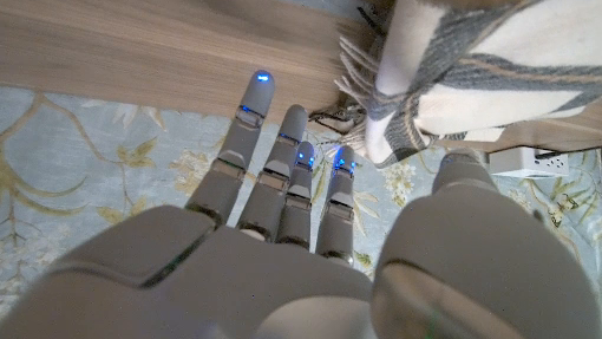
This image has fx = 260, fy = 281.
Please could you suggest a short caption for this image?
Robot hand near a checked, fringed cloth
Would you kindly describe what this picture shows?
A grey robotic hand with glowing blue lights reaches towards a fringed, checked cloth, with a floral-patterned surface, a wood-grain surface and a white power strip also in view.
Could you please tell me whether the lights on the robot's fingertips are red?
No, they are blue.
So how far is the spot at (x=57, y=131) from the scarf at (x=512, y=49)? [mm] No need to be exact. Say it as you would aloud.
five hundred four millimetres
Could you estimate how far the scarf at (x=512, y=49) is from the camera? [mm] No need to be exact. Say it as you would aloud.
one hundred thirty-eight millimetres
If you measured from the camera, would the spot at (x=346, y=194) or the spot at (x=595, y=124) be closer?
the spot at (x=346, y=194)
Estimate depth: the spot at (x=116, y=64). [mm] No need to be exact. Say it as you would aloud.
two hundred ninety-five millimetres
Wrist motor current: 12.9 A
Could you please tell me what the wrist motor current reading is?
The wrist motor current is 12.9 A.
